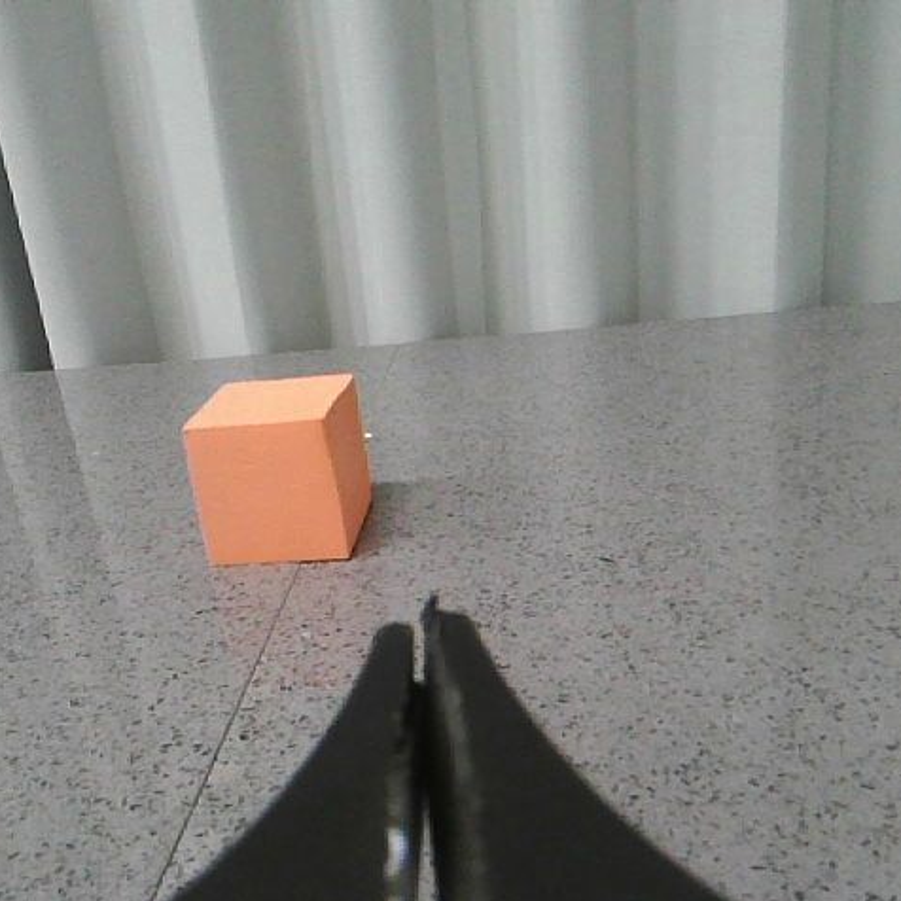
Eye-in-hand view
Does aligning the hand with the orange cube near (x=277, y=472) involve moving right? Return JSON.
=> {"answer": false}
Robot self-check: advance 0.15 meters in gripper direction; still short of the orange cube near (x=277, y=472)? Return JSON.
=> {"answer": true}
